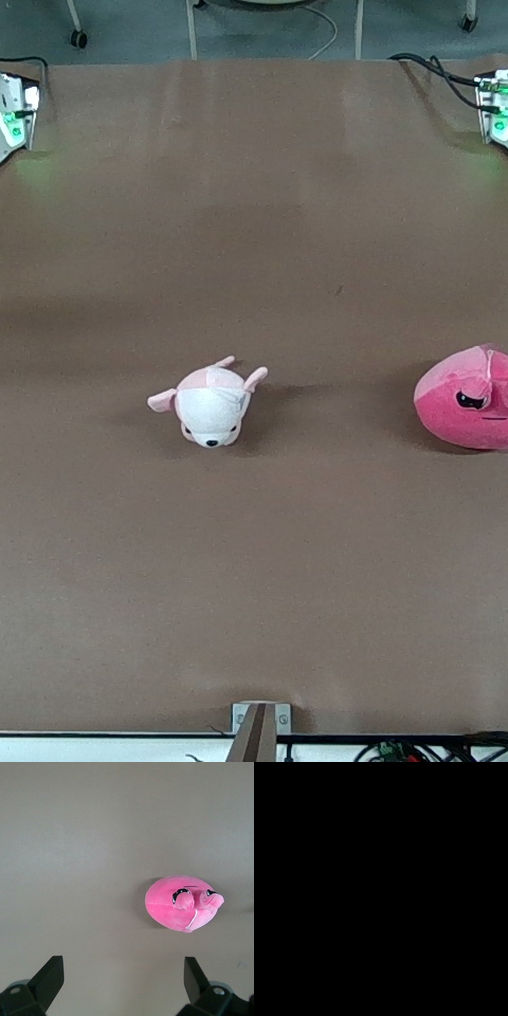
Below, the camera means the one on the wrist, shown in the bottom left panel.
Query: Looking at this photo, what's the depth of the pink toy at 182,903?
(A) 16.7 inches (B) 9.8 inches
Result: A
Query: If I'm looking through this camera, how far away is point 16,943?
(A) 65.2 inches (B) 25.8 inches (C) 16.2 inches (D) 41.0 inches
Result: B
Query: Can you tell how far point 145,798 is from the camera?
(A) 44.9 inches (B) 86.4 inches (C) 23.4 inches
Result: C
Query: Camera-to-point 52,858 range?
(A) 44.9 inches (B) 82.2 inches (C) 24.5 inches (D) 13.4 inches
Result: C
